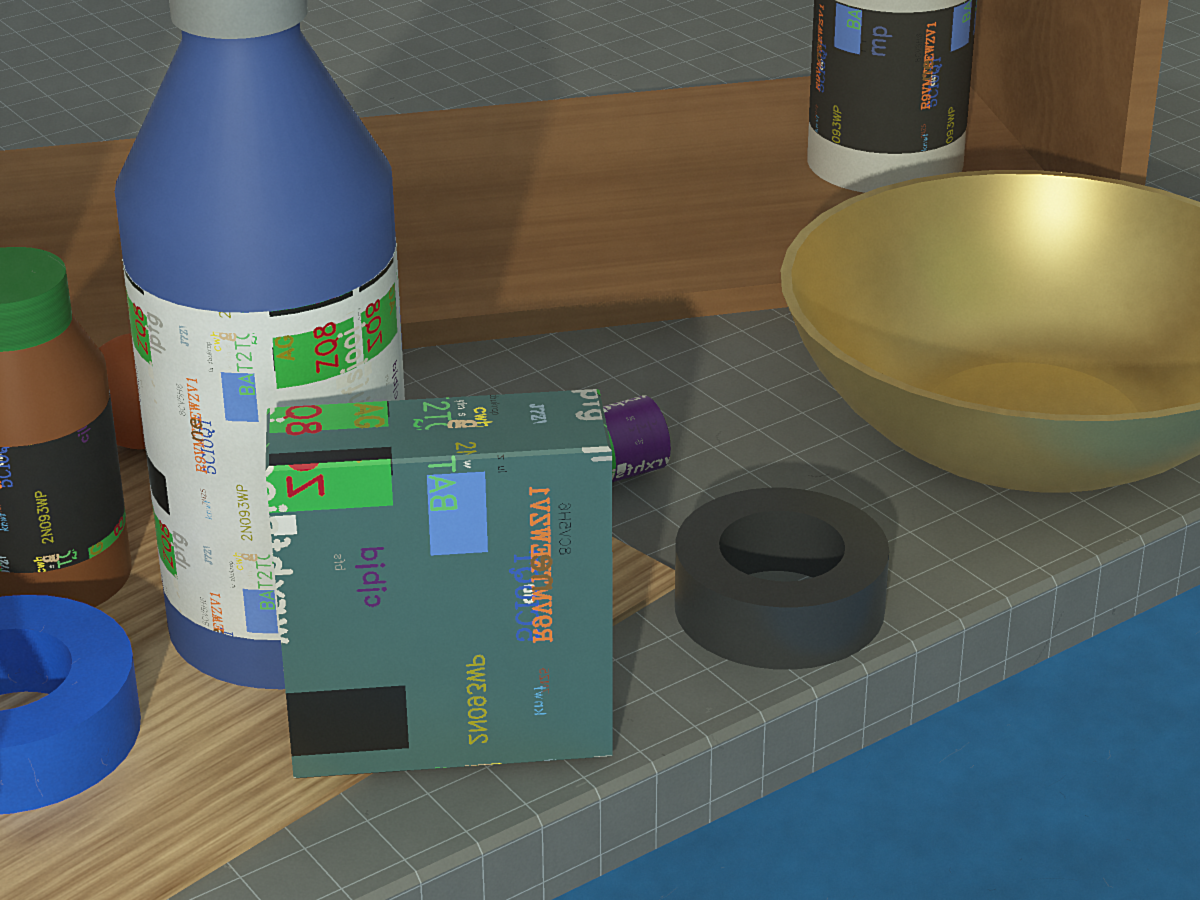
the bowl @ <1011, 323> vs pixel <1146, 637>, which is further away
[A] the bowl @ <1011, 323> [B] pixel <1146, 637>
B
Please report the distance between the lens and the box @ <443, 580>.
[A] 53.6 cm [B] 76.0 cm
A
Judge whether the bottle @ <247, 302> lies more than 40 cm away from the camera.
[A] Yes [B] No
A
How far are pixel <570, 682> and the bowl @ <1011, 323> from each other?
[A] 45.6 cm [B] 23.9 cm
B
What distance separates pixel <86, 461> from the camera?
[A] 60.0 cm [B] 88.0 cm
A
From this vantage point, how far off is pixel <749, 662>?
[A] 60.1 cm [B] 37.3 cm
A
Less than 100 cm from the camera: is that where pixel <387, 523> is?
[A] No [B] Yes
B
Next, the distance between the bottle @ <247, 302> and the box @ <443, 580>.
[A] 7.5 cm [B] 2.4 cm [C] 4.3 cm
A
